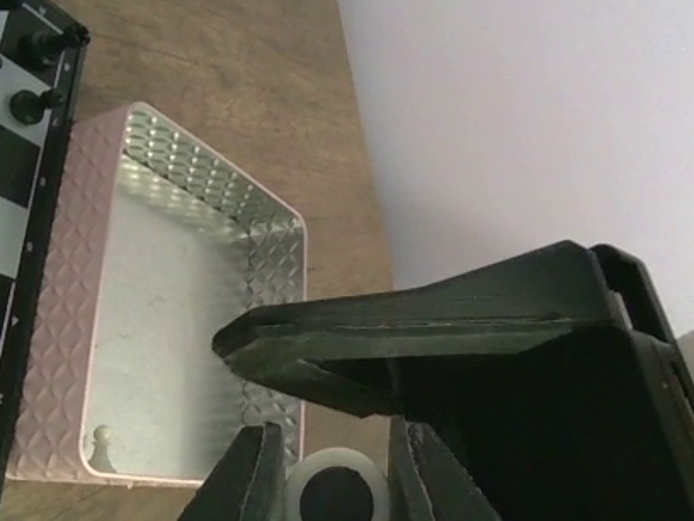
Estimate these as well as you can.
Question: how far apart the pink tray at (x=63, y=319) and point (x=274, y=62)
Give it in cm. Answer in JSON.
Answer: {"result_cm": 33.8}

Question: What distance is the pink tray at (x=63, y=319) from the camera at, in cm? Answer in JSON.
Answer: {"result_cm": 27.9}

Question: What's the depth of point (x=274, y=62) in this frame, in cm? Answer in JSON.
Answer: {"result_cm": 55.1}

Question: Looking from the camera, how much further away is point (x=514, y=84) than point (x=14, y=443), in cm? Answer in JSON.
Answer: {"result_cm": 42.5}

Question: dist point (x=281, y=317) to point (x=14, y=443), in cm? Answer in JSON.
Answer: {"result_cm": 20.9}

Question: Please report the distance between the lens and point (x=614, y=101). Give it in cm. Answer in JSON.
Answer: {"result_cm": 66.1}

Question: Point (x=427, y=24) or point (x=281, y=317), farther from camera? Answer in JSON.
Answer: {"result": "point (x=427, y=24)"}

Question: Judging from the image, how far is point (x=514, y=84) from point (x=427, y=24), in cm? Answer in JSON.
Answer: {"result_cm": 11.8}

